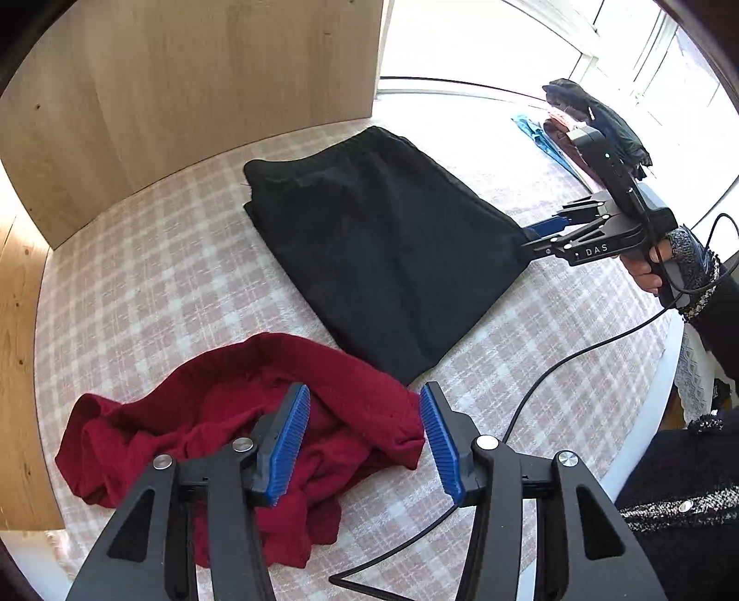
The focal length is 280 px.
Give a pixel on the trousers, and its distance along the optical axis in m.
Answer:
(384,241), 0.239 m

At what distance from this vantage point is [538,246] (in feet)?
0.797

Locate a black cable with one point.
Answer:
(537, 383)

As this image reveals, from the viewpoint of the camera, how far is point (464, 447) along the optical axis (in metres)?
0.074

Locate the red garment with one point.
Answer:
(222,430)

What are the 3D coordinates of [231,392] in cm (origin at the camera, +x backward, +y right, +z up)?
(-17.4, -9.2, -5.5)

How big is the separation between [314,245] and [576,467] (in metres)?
0.227

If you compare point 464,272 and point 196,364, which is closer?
point 196,364

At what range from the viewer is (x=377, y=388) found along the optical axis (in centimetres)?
16.8

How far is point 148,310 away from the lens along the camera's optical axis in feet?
0.641

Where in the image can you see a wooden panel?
[194, 88]

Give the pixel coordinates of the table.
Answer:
(153, 268)

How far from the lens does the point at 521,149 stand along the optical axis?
1.316 feet

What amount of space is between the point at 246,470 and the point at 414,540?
168 mm

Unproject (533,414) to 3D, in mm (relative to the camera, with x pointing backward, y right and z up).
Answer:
(-209, 149, -90)

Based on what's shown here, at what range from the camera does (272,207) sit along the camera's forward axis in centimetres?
23.5

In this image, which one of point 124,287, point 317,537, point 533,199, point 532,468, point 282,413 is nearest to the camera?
point 532,468

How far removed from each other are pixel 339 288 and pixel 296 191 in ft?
0.339

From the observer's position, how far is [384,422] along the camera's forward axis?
0.522ft

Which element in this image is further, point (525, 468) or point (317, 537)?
point (317, 537)

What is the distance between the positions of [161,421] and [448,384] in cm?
21.5

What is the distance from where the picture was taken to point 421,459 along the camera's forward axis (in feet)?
0.595
